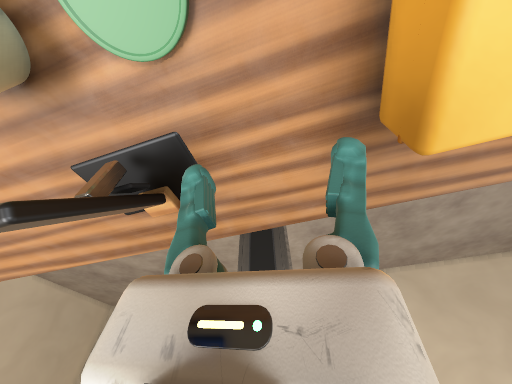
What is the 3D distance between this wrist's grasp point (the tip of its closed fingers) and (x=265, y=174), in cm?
20.3

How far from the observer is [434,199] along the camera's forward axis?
1.490 meters

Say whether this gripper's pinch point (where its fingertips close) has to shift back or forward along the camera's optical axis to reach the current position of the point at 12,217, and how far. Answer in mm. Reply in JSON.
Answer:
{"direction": "forward", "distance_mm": 22}

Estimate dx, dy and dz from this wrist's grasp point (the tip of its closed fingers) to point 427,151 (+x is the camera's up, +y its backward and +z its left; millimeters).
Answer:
(20, -55, -147)

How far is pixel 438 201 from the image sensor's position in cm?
150.6

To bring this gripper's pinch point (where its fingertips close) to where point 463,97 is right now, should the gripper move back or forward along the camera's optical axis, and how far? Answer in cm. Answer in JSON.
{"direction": "forward", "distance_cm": 2.2}

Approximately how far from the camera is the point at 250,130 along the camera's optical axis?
27.1cm

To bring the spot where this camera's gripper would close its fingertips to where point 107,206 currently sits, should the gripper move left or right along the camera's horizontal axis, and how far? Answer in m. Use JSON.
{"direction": "left", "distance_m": 0.170}

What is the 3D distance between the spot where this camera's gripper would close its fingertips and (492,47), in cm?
16.0

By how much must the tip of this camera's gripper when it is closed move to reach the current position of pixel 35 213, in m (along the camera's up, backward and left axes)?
(-0.033, -0.034, 0.182)

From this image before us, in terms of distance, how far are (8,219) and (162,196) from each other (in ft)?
0.549

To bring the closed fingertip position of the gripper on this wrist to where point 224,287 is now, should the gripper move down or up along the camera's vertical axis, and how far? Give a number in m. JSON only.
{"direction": "down", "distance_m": 0.040}

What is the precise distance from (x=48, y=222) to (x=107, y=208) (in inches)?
1.82

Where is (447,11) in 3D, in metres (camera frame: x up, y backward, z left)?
(0.111, -0.121, -0.118)

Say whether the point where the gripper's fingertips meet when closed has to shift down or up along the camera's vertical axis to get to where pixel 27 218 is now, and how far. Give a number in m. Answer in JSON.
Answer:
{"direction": "down", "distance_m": 0.037}

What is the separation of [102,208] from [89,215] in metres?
0.019

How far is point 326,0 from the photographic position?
0.184m

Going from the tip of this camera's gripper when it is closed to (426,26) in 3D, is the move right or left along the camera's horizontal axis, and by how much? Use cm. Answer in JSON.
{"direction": "right", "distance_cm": 11.3}

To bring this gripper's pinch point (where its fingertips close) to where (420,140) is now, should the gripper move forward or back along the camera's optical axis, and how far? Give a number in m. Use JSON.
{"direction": "forward", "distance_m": 0.053}

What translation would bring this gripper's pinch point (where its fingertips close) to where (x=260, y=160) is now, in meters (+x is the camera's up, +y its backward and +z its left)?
(0.033, -0.183, 0.000)
